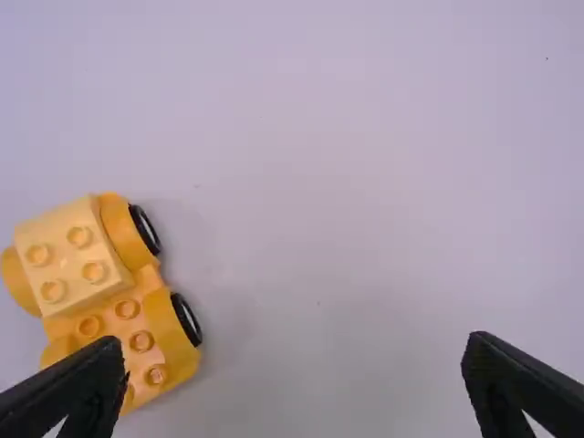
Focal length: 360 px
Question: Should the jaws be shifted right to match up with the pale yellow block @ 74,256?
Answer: no

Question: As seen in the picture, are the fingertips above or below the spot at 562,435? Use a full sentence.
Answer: The fingertips appear above the spot at 562,435 in the picture.

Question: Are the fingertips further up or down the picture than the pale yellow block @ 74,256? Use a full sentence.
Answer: The fingertips are further down in the picture.

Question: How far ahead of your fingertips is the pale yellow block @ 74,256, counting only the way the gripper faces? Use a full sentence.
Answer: The along-axis distance from the fingertips to the pale yellow block @ 74,256 works out to 2.1 in.

